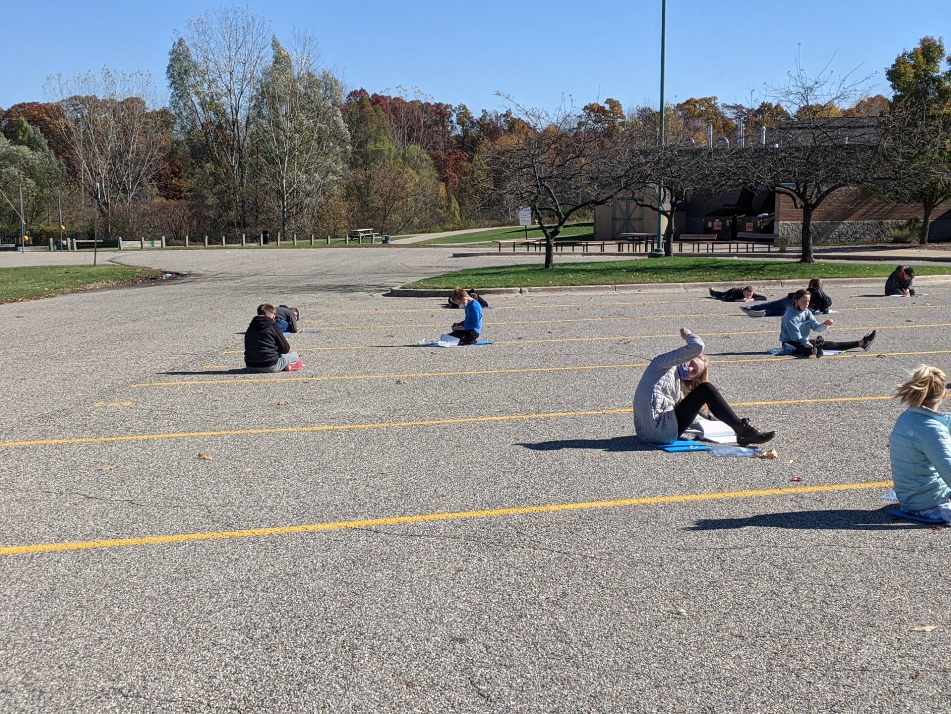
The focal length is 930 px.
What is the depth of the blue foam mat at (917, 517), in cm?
623.4
